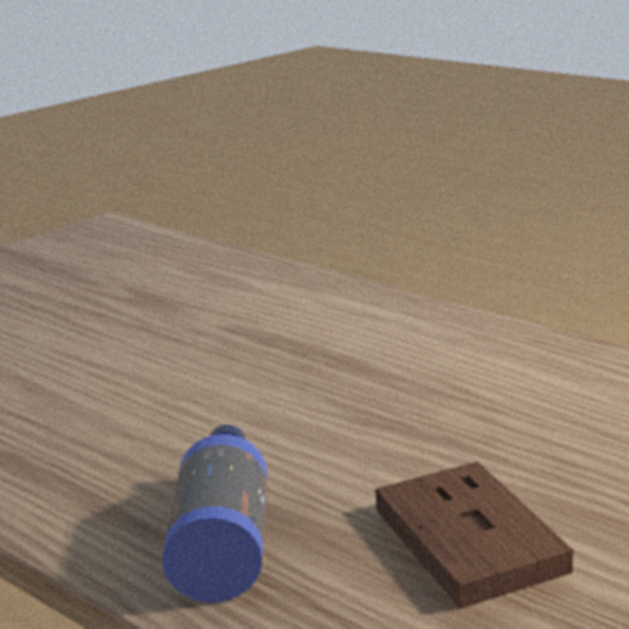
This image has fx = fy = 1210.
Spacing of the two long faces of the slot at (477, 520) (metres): 0.016 metres
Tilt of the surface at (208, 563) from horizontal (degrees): 90 degrees
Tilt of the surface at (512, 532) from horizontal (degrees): 0 degrees
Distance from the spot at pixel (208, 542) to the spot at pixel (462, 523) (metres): 0.184 metres
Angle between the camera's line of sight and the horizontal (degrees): 22 degrees
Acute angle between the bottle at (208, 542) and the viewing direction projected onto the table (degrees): 1 degree
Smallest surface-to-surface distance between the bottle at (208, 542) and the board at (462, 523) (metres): 0.082 metres
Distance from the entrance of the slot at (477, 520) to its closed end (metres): 0.005 metres
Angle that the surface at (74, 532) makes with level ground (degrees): 0 degrees
